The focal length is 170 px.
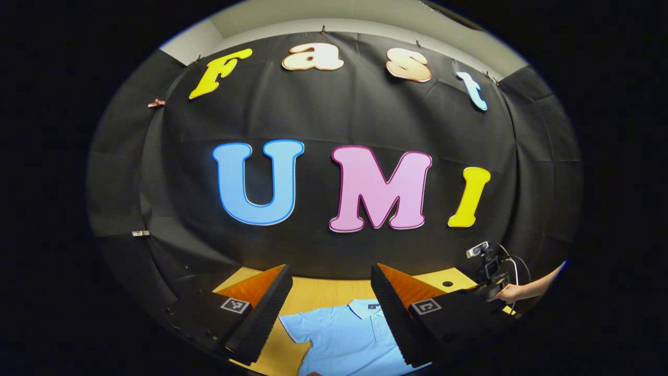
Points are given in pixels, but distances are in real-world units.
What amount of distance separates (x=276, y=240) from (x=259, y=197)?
186mm

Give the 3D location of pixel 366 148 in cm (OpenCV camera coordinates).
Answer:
(9.8, -15.0, 47.9)

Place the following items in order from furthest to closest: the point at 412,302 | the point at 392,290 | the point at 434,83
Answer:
the point at 434,83 → the point at 392,290 → the point at 412,302

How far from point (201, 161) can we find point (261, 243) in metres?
0.42

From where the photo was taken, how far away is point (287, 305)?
17.63 inches

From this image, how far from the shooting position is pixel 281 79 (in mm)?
438

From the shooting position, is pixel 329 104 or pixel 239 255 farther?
pixel 239 255

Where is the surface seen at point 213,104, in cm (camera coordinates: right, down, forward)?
(-48.1, -39.6, 44.7)

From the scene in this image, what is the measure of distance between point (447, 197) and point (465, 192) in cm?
9.8

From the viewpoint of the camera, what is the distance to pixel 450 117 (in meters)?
0.46

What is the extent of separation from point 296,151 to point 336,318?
2.024 feet

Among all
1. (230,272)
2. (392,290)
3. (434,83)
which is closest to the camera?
(392,290)

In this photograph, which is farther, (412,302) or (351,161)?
(351,161)

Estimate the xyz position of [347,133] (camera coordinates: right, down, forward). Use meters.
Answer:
(0.043, -0.198, 0.472)

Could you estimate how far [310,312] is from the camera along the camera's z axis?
422mm

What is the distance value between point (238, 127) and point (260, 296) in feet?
1.87

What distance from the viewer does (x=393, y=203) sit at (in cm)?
51.7

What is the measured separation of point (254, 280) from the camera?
103 mm

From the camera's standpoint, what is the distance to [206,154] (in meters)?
0.47

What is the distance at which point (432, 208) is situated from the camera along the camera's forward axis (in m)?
0.53

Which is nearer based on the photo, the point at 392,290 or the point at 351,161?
the point at 392,290

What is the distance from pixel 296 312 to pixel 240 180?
1.775ft

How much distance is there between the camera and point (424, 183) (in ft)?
1.65
